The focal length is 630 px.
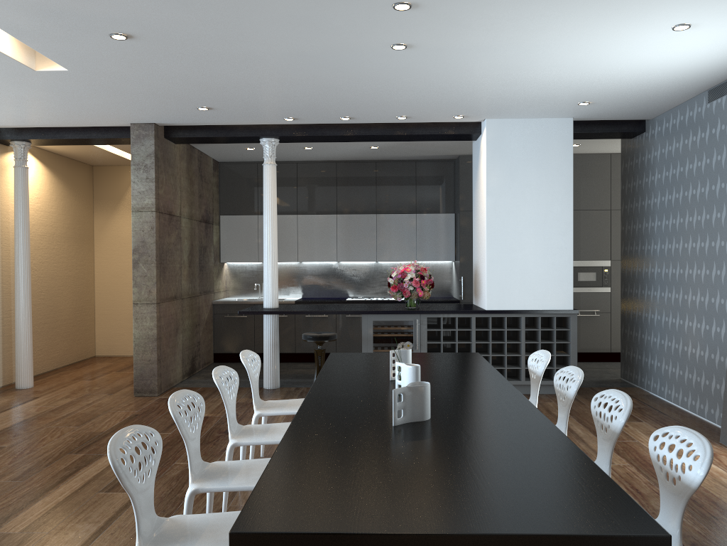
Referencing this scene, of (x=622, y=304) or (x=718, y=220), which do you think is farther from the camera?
(x=622, y=304)

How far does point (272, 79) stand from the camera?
5.26 meters

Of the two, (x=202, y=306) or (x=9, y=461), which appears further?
(x=202, y=306)

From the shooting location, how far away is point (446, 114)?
6.58 metres

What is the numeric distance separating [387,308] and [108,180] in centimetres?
542

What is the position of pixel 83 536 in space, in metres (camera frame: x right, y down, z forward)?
(-1.51, 1.42, 3.39)

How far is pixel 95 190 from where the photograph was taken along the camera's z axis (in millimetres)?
9876

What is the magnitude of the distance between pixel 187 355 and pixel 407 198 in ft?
12.9

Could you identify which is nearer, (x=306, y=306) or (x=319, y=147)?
(x=306, y=306)

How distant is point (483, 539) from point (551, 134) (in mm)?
5778

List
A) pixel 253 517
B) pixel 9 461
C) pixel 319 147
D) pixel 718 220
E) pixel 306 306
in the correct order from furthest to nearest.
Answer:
pixel 319 147 → pixel 306 306 → pixel 718 220 → pixel 9 461 → pixel 253 517

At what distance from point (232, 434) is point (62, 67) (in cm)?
329

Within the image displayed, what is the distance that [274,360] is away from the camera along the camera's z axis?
731cm

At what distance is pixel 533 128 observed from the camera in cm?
677

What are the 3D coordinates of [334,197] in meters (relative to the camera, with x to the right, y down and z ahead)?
(-0.43, -1.14, 9.52)

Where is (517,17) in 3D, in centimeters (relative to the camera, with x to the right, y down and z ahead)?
(97, -160, 396)

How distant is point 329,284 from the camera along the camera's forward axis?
32.6ft

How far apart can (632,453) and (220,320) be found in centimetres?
608

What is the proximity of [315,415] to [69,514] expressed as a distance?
1787 mm

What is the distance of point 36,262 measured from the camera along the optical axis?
825cm

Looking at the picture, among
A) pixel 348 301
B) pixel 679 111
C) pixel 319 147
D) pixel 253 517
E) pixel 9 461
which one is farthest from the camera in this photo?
pixel 348 301

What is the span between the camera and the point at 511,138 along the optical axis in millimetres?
6781

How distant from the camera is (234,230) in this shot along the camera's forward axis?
958 cm
